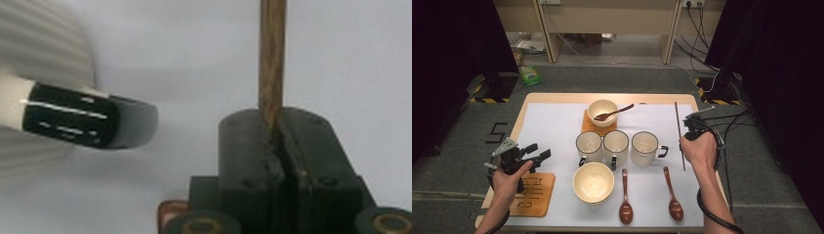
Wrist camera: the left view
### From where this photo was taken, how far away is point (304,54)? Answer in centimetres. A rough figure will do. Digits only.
20

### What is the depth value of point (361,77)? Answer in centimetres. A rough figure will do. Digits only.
19

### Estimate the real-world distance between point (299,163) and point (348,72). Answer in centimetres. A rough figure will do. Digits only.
12

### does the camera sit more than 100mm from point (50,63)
yes

